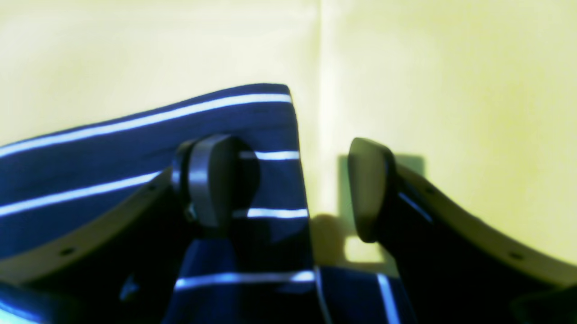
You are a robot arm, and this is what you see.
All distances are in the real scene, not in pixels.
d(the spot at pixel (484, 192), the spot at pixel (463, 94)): 5 centimetres.
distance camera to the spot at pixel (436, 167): 13 centimetres.
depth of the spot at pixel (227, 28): 14 centimetres.
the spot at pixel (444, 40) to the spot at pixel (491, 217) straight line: 9 centimetres.
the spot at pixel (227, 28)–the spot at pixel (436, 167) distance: 13 centimetres.
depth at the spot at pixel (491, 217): 12 centimetres.
